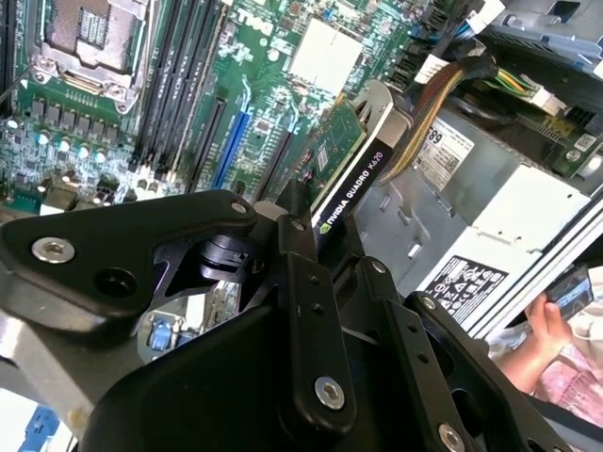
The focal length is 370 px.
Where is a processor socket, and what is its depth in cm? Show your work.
Pixel: (90, 44)
Edges: (30, 56), (150, 56)
Span in the image = 150 - 30 = 120 px
True span ~ 8.1 cm
Distance from the camera = focal length * true span / span in the image = 370 * 8.1 / 120 = 25.0 cm
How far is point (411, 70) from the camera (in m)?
0.297
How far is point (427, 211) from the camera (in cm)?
25.5
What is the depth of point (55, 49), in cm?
25.6
